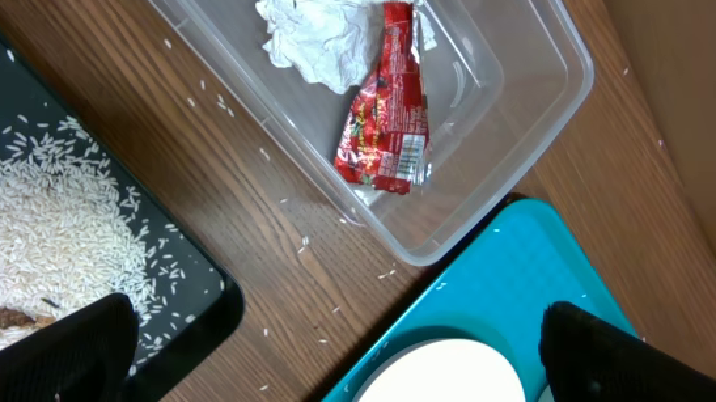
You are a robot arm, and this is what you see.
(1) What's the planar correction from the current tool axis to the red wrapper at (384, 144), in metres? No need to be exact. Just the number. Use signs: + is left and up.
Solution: (-0.03, -0.05)
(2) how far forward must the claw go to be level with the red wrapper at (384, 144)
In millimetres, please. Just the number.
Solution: 219
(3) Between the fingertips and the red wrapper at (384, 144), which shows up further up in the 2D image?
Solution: the red wrapper at (384, 144)
